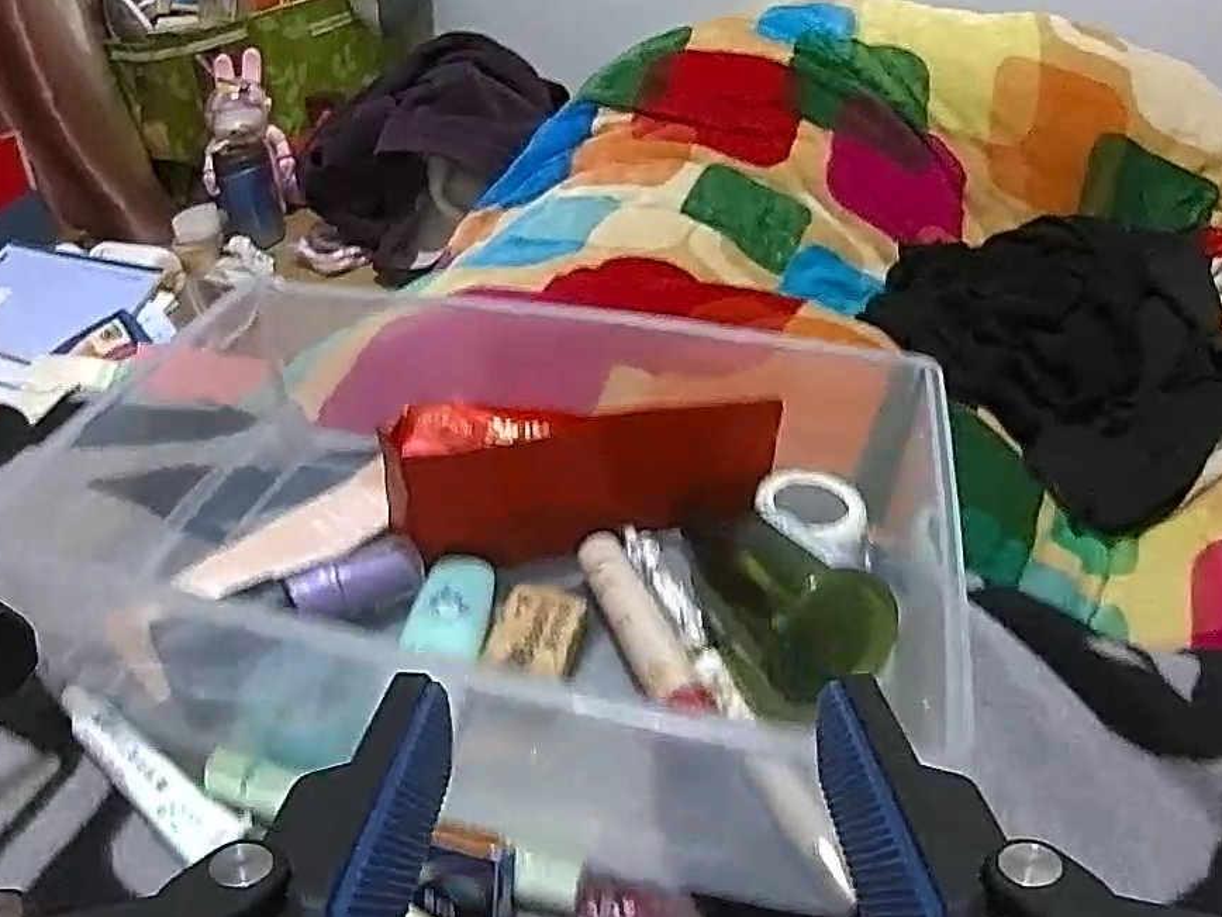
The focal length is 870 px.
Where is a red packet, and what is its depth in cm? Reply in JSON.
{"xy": [589, 465], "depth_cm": 27.8}
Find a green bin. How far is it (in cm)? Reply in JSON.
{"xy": [339, 47], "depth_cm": 157.9}
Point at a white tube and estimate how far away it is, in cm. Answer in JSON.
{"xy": [152, 775], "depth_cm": 20.6}
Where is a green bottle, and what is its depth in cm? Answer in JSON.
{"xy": [807, 606], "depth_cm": 21.3}
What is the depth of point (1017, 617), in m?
0.26
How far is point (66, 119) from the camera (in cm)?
146.5
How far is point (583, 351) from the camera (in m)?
0.29
